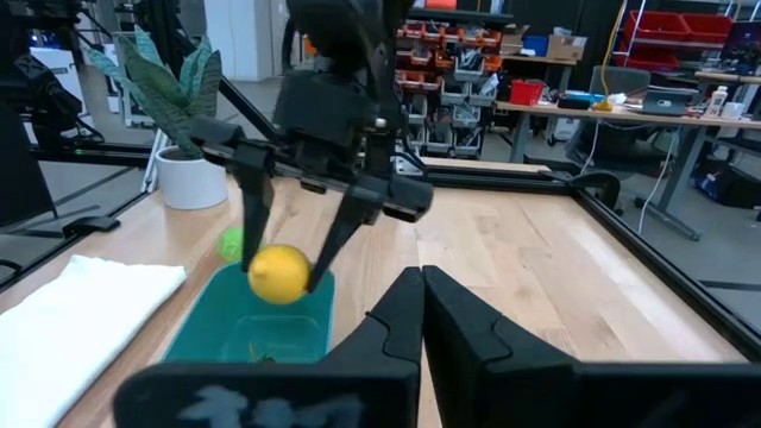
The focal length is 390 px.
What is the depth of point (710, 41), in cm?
358.8
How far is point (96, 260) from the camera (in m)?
0.409
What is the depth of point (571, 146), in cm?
289.5
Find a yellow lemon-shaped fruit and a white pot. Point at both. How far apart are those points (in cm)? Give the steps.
Yellow lemon-shaped fruit: pixel (281, 266), depth ≈ 27.1 cm
White pot: pixel (192, 178), depth ≈ 56.0 cm
Gap in the image plane ≈ 22.5 cm
Depth gap = 56.0 − 27.1 = 28.9 cm
Total distance = √(gap in the image plane² + depth gap²) = √(22.5² + 28.9²) = 36.6 cm
